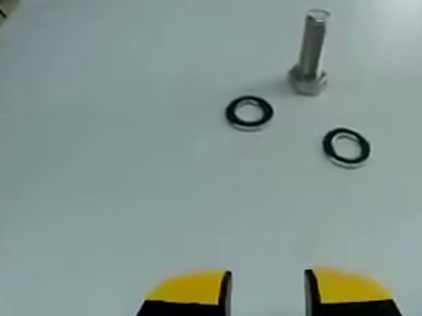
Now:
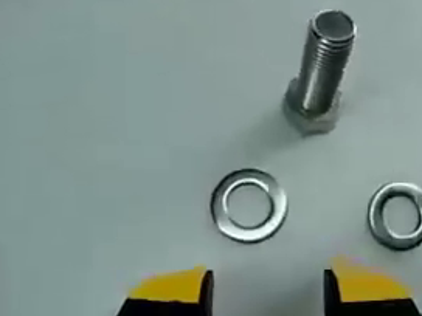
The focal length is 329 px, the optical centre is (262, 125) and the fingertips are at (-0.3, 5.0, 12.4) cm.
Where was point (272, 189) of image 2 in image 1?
[267, 110]
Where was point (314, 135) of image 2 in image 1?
[304, 95]
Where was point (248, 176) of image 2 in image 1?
[255, 101]
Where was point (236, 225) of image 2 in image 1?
[239, 122]
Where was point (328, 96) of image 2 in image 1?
[314, 63]
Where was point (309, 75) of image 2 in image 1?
[304, 49]
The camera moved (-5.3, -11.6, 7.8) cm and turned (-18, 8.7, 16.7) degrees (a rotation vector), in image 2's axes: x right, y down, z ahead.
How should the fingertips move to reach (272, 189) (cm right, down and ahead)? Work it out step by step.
Match in image 1: (267, 110)
Lens distortion: small
Without the rotation = (267, 110) rotated by (18, -8.7, -16.7) degrees = (195, 9)
Shift in y = 9 − 189 = -180 px
Pixels from centre = 9 − 125 = -116 px
Depth = (focal length × move down − pixels from centre × move ahead) / shift = (329 × (-11.6) − (-116) × 7.8) / (-180) = (-3816.4 − (-904.8)) / (-180) = -2911.6 / (-180) = 16.2 cm
Right of the camera = (x − centre x) × depth / focal length = (272 − 262) × 16.2 / 329 = 0.5 cm
Down from the camera = (y − centre y) × depth / focal length = (189 − 125) × 16.2 / 329 = 3.2 cm
From the fingertips = (right, down, depth) − fingertips = (0.5, 3.2, 16.2) − (-0.3, 5.0, 12.4) = (0.8, -1.8, 3.8) cm
Would closing now pinch that exact spot? no
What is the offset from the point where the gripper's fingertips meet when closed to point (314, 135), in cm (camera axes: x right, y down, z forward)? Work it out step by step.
Match in image 1: (304, 95)
Lens distortion: small
Without the rotation = (304, 95) rotated by (18, -8.7, -16.7) degrees = (228, -19)
Shift in y = -19 − 135 = -154 px
Pixels from centre = -19 − 125 = -144 px
Depth = (focal length × move down − pixels from centre × move ahead) / shift = (329 × (-11.6) − (-144) × 7.8) / (-154) = (-3816.4 − (-1123.2)) / (-154) = -2693.2 / (-154) = 17.5 cm
Right of the camera = (x − centre x) × depth / focal length = (314 − 262) × 17.5 / 329 = 2.8 cm
Down from the camera = (y − centre y) × depth / focal length = (135 − 125) × 17.5 / 329 = 0.5 cm
From the fingertips = (right, down, depth) − fingertips = (2.8, 0.5, 17.5) − (-0.3, 5.0, 12.4) = (3.1, -4.5, 5.1) cm
Would closing now pinch that exact spot? no
